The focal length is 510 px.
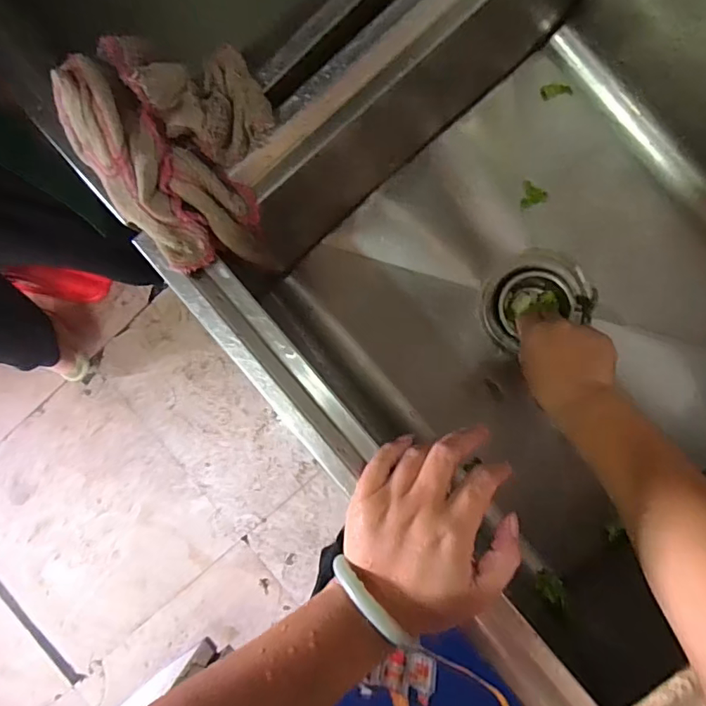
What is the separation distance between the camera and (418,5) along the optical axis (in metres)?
0.364

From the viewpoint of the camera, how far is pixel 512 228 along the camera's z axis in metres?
0.631

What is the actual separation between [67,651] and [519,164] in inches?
59.28

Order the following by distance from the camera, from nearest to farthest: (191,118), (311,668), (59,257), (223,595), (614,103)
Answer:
(311,668), (191,118), (614,103), (59,257), (223,595)

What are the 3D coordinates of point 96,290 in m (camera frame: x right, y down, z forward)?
(-0.628, -0.153, 1.239)

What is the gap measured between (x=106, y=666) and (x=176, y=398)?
700 mm

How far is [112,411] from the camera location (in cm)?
128.5

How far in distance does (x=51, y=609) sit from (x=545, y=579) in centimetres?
129.5

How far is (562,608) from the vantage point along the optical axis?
0.517m

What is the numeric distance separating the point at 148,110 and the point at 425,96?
0.338 m

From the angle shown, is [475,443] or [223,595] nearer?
[475,443]

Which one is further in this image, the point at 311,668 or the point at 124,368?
the point at 124,368

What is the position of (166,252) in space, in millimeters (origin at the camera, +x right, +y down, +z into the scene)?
(-135, -72, 365)

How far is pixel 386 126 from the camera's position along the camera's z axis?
0.573 m

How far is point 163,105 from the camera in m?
0.345

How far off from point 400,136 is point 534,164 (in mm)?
161

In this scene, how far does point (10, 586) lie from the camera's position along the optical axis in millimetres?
1303

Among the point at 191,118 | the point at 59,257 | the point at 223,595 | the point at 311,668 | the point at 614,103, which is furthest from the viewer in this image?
the point at 223,595

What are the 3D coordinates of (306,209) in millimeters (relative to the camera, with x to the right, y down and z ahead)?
(-52, -160, 566)

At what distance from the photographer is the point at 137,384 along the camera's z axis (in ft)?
4.151

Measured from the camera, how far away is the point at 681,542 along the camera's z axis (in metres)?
0.317

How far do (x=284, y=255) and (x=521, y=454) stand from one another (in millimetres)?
455

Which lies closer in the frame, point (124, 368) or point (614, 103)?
point (614, 103)
